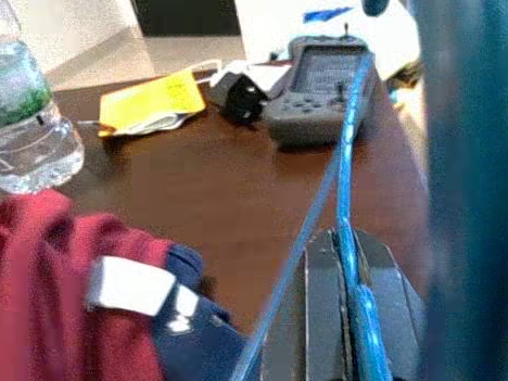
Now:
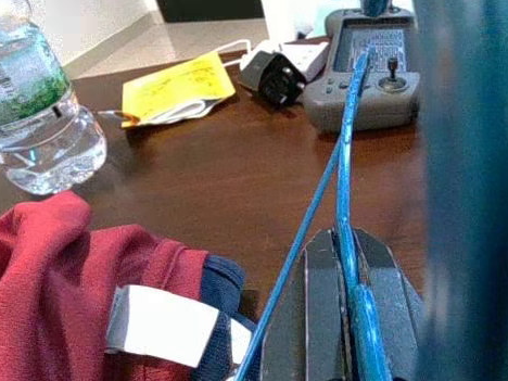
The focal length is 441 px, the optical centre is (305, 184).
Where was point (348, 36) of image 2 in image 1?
[308, 60]
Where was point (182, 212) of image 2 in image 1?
[152, 211]
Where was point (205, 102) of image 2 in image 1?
[177, 116]
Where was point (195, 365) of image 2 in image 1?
[155, 315]
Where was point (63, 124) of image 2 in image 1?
[45, 131]
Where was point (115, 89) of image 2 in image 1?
[94, 101]
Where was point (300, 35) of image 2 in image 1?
[272, 55]
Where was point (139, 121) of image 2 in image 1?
[115, 131]
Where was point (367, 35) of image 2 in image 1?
[324, 60]
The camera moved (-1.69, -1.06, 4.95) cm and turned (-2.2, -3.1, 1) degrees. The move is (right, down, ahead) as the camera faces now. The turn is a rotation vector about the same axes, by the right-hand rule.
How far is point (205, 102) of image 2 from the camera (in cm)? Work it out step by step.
Match in image 1: (177, 116)
Lens distortion: small
Without the rotation = (177, 116) rotated by (2.2, 3.1, -1) degrees = (200, 102)
Disparity in x = 200 - 205 = -5 px, too small to triangulate
Estimated depth ≈ 46.4 cm
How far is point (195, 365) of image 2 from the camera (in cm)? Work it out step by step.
Match in image 1: (155, 315)
Lens distortion: small
Without the rotation = (155, 315) rotated by (2.2, 3.1, -1) degrees = (185, 297)
Disparity in y = 297 - 365 = -68 px
Pixels from centre = 297 - 184 = 113 px
Depth = (focal length * move down - pixels from centre * move ahead) / disparity = (441 * (-1.06) - 113 * 4.95) / (-68) = (-467.46 - 559.35) / (-68) = -1026.81 / (-68) = 15.1 cm
